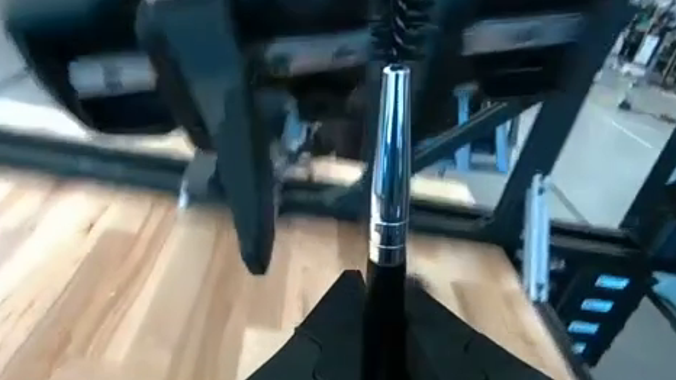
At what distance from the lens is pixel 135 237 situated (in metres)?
0.498

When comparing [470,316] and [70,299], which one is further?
[470,316]

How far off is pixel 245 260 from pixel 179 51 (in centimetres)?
6.7

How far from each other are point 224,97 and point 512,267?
54.9 cm

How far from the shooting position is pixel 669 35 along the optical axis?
403.9cm

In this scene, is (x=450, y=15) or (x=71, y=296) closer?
(x=450, y=15)

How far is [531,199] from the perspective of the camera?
592 millimetres

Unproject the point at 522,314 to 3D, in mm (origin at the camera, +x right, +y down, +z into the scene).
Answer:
(206, 139, 517)

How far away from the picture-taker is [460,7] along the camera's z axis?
14.5 centimetres

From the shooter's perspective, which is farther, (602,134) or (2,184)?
(602,134)

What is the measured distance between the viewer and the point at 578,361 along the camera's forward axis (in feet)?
1.522

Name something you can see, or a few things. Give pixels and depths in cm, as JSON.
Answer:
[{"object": "slim silver-ferruled brush", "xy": [386, 168], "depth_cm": 8.2}]

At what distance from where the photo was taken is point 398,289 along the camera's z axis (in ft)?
0.285

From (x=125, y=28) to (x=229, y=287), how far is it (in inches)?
13.18

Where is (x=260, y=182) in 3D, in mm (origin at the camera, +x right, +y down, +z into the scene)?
(-21, -2, 128)

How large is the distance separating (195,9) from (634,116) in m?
5.387

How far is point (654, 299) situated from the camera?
94.89 inches

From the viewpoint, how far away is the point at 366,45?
0.163 m
